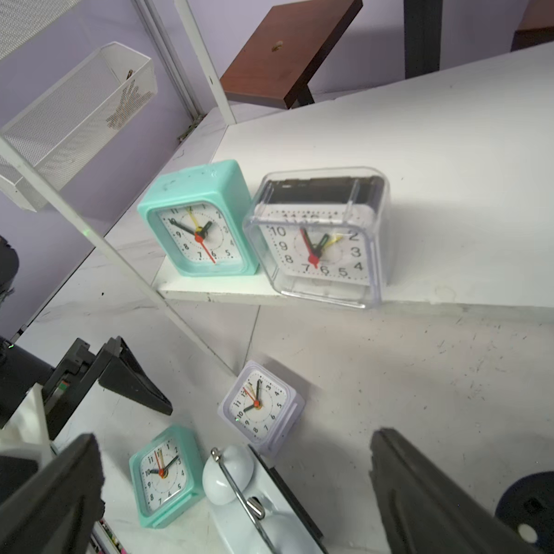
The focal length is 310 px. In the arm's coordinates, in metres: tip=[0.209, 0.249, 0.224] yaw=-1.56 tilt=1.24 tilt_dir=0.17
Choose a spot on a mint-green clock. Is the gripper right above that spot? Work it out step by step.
Mint-green clock: pixel (194, 206)
Going straight down, the gripper lands at: (347, 526)
Error right in the image: about -0.020 m
Error up in the image: about 0.111 m
Image right, in the arm's axes = (cos(yaw), sin(yaw)) = (cos(-1.56), sin(-1.56)) = (0.011, -1.000)
Image up, in the arm's axes = (-sin(yaw), cos(yaw)) = (1.000, 0.011)
Move = error right * image right + error up * image up = -0.020 * (0.011, -1.000) + 0.111 * (1.000, 0.011) = (0.111, 0.021) m
Target = tip + move = (0.209, 0.249) + (0.111, 0.021) = (0.320, 0.270) m
Length of the move = sqrt(0.111^2 + 0.021^2) = 0.113 m
Lined up (within 0.02 m)? 0.113 >= 0.02, so no
